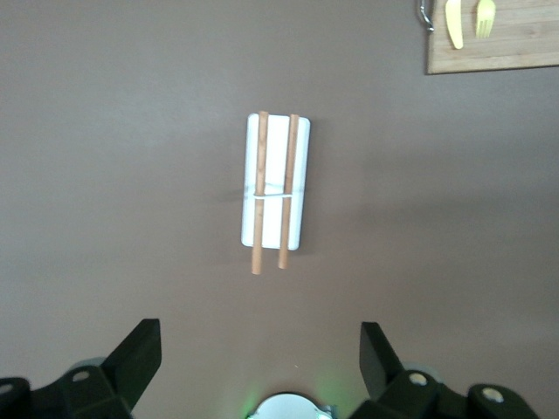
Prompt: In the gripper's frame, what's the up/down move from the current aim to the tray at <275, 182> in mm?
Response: Up: 79 millimetres

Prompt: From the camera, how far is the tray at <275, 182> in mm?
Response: 571 millimetres

